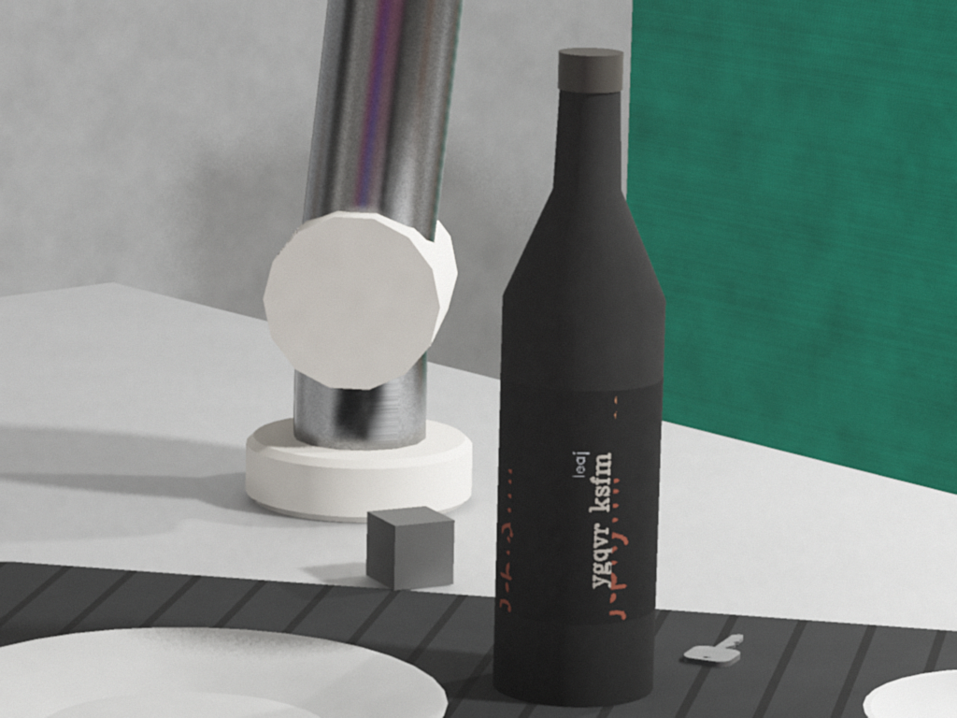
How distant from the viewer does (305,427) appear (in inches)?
90.52

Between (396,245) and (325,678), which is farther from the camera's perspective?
(396,245)

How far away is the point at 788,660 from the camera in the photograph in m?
2.016

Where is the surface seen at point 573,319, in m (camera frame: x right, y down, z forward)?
(0.043, -0.018, 1.892)

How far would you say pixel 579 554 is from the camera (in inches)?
75.32

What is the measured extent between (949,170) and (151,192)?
1936 mm

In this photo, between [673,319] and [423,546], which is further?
[673,319]

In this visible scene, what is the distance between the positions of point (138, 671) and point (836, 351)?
87.00 inches

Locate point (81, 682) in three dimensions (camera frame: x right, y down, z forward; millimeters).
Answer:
(-183, 149, 1919)

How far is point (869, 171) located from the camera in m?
4.018

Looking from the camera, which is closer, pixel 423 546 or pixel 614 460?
pixel 614 460

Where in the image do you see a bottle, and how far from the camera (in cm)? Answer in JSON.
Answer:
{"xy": [580, 423], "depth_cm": 190.1}

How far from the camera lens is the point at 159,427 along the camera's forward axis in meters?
2.491

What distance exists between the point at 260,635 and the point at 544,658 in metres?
0.138

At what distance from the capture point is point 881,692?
72.57 inches

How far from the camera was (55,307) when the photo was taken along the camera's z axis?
9.361 feet

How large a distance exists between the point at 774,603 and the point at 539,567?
0.240 meters

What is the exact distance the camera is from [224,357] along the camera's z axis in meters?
2.699
